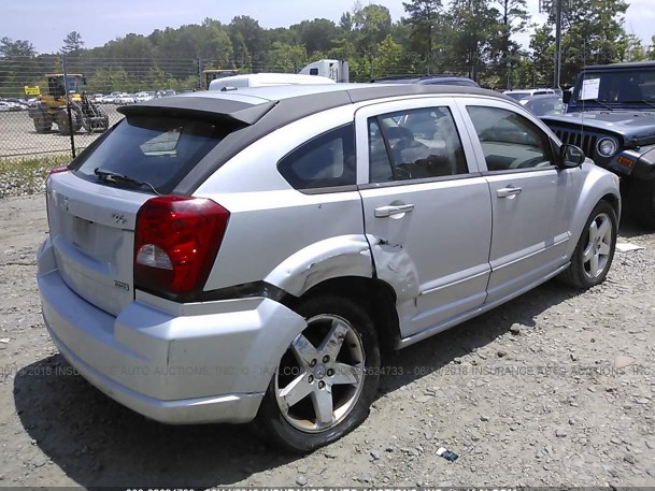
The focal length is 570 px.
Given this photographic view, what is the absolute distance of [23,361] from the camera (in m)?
3.65

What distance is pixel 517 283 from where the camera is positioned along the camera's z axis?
397cm

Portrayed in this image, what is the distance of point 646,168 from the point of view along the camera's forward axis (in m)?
6.50

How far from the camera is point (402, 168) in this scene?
310 cm

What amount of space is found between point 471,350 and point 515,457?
3.78 ft

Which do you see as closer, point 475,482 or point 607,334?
point 475,482

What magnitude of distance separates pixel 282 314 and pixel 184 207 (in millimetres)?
611

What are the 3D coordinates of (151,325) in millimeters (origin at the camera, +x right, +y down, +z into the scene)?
(-708, 320, 2291)

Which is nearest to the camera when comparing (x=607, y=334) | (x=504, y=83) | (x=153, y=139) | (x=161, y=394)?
(x=161, y=394)

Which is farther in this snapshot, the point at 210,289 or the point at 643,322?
the point at 643,322

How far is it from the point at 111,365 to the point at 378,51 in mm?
73118

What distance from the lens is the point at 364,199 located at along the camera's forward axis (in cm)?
283

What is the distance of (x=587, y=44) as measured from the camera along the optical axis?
4775 cm

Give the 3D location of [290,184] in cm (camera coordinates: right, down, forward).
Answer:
(-17, -28, 260)

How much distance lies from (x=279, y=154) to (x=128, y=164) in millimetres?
751

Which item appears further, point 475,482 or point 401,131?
point 401,131

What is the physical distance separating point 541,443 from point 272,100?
7.17 ft

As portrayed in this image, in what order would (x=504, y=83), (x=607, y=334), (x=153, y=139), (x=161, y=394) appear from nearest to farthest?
(x=161, y=394) < (x=153, y=139) < (x=607, y=334) < (x=504, y=83)

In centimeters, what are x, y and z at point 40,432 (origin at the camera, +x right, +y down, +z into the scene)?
(-148, 96, 294)

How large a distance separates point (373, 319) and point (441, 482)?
89cm

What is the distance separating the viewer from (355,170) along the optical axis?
2866mm

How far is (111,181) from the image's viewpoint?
267 cm

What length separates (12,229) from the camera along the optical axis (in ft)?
22.6
